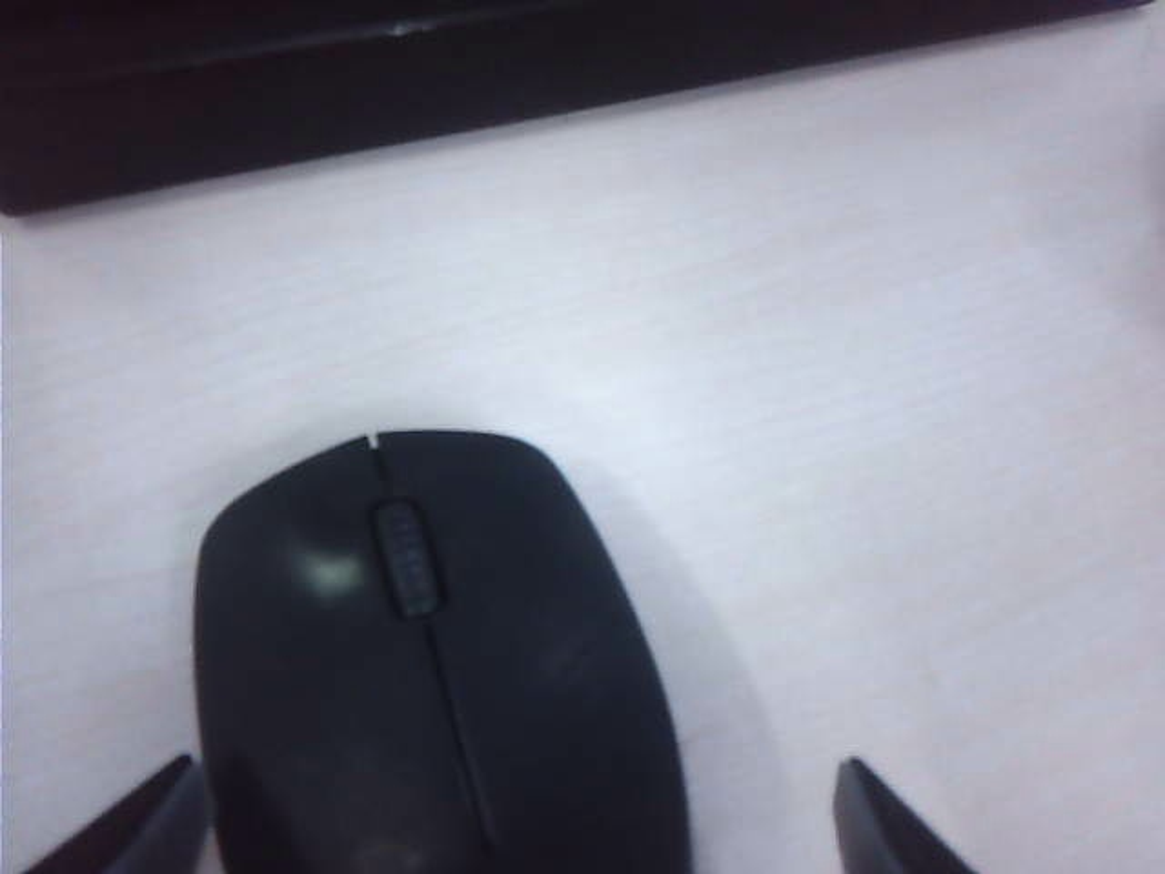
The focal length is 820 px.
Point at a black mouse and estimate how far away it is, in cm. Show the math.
Position in the image: (439, 665)
Opposite edges: (195, 651), (650, 651)
Apparent size = 650 - 195 = 455 px
Actual size ≈ 6.3 cm
Depth = focal length * actual size / apparent size = 820 * 6.3 / 455 = 11.4 cm
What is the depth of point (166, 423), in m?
0.14
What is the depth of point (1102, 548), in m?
0.17
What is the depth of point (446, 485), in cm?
12.8
